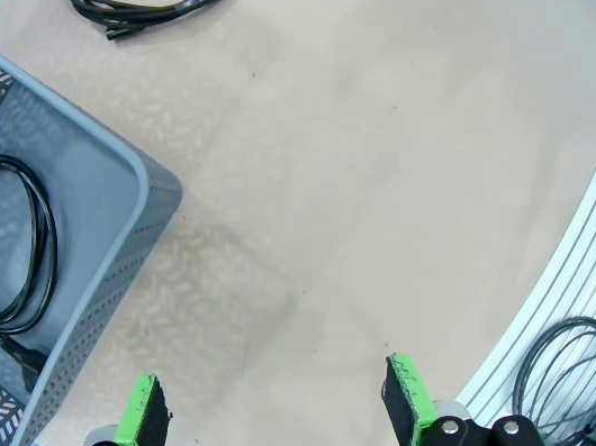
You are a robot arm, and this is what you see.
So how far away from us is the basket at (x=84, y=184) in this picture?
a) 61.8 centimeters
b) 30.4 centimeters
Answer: b) 30.4 centimeters
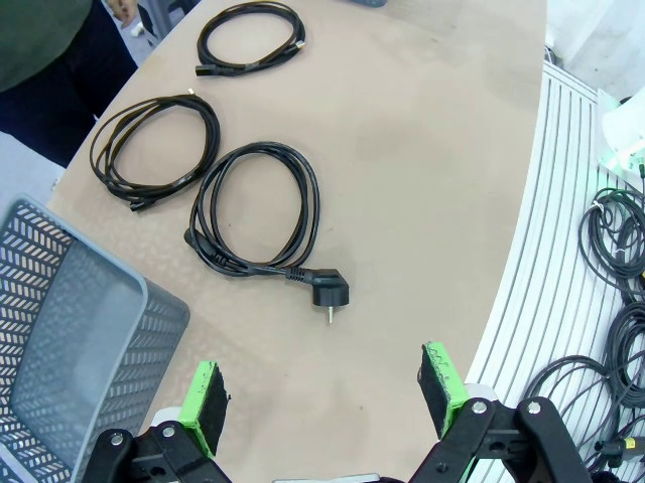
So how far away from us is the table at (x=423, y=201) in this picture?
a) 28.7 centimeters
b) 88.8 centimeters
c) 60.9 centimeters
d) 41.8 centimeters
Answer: d) 41.8 centimeters
